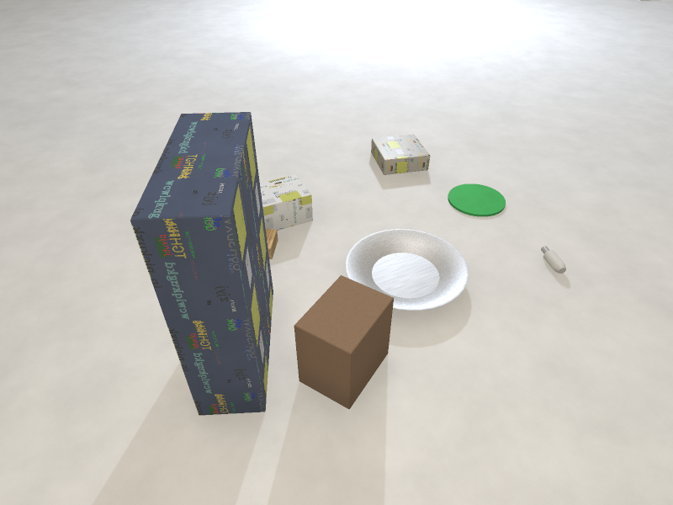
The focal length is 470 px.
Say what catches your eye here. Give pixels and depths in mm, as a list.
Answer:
- box (400, 154): 770 mm
- plate (409, 268): 590 mm
- plug (553, 260): 587 mm

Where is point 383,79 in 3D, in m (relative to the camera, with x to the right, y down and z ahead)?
(0.112, -0.414, 1.118)

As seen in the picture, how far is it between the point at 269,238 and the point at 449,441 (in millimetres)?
331

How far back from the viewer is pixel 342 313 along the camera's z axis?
1.385 feet

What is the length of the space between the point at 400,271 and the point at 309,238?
0.139m

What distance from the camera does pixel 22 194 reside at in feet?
2.408

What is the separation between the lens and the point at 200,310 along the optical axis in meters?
0.348

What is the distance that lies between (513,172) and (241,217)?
0.580 meters

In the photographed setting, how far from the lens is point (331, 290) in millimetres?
445

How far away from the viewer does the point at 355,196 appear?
0.725m

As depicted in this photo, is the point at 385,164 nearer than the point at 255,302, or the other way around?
the point at 255,302

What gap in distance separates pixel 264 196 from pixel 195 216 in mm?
352

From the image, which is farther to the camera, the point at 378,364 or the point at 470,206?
the point at 470,206

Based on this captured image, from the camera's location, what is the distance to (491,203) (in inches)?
27.65

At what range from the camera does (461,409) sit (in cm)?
44.2

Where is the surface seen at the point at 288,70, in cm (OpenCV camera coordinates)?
(-11.9, -45.7, 117.0)

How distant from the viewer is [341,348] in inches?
15.44
